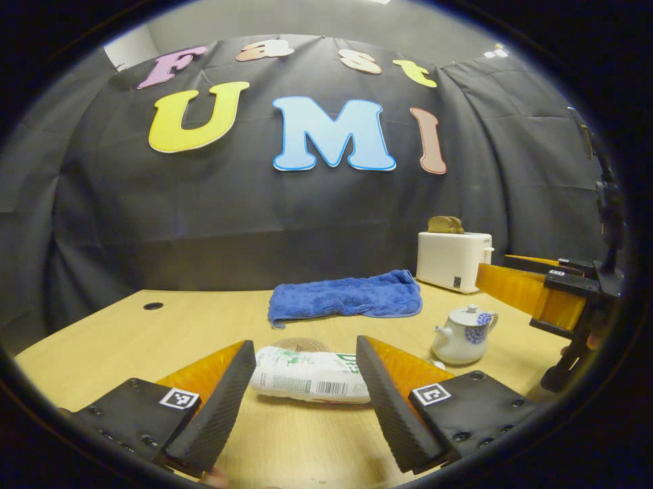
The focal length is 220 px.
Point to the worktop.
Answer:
(135, 333)

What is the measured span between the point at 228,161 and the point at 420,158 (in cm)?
42.8

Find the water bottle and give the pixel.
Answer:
(308,375)

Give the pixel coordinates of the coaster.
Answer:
[298, 343]

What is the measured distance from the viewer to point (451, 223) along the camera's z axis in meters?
0.392

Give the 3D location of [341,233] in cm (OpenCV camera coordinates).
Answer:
(2.9, -2.3, 42.0)

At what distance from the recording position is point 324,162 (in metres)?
0.402

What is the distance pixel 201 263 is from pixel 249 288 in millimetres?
113

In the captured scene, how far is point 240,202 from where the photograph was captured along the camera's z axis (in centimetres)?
37.1

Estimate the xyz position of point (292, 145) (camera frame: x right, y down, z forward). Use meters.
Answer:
(-0.062, -0.221, 0.379)

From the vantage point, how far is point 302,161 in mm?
386

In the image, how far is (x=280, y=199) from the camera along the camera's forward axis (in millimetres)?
387

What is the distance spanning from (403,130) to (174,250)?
23.52 inches

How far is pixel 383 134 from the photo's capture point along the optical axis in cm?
41.8

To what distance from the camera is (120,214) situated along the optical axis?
1.030 ft

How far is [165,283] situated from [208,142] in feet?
1.147

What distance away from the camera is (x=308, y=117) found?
0.378m
